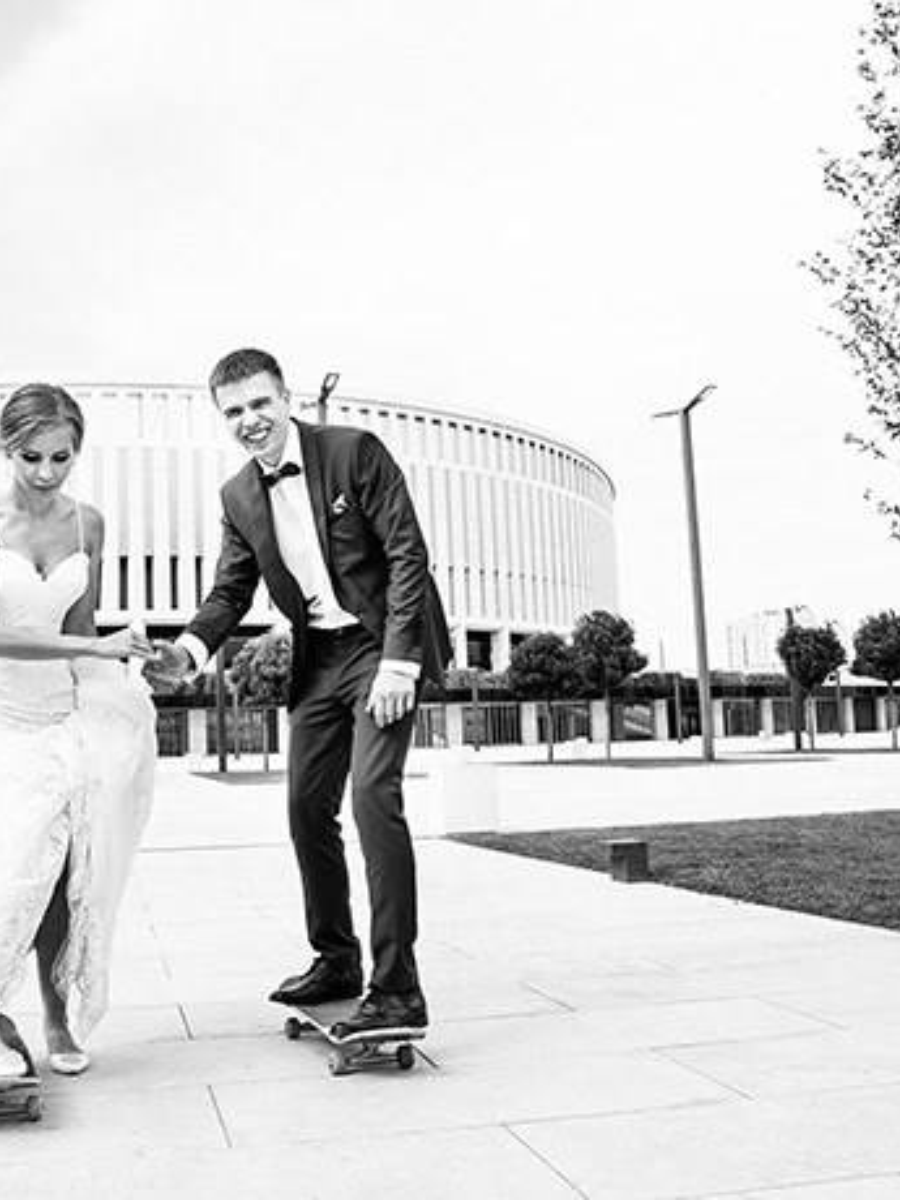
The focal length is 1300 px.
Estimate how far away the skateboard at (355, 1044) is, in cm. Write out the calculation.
Opposite edges: (285, 1035), (418, 1056)
True size ~ 36.9 cm
Size in the image = sqrt((418 - 285)**2 + (1056 - 1035)**2) = 135 px
Distance from the camera = focal length * true size / size in the image = 1300 * 36.9 / 135 = 355.3 cm
